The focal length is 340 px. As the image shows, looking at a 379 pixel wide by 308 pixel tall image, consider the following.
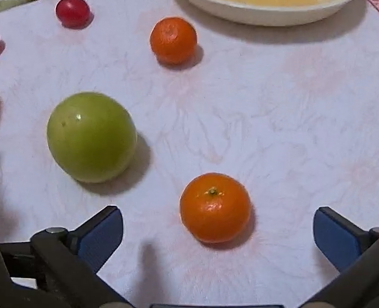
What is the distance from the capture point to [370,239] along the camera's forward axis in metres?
0.10

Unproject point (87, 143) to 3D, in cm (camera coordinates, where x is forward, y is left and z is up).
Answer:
(17.9, 5.4, 0.5)

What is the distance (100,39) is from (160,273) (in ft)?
0.68

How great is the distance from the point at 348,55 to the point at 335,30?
34 mm

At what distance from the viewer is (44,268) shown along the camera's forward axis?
8.1 centimetres

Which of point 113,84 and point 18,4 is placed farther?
point 18,4

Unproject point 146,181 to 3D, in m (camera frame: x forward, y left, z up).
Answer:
(0.212, 0.026, -0.017)

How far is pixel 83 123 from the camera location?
17.8 centimetres

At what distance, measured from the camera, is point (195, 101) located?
9.52 inches

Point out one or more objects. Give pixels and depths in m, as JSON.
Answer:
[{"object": "small orange", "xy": [214, 206], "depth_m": 0.170}]

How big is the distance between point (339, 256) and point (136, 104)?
0.18m

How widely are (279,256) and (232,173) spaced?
5.9 centimetres

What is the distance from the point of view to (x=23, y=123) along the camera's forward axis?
0.25 meters

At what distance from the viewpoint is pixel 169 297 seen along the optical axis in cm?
17.4

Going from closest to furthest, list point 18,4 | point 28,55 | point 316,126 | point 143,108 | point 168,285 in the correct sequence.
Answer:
point 168,285, point 316,126, point 143,108, point 28,55, point 18,4

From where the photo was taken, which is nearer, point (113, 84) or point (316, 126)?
point (316, 126)

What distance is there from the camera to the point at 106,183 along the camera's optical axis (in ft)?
0.70

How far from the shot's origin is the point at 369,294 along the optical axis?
0.06 m
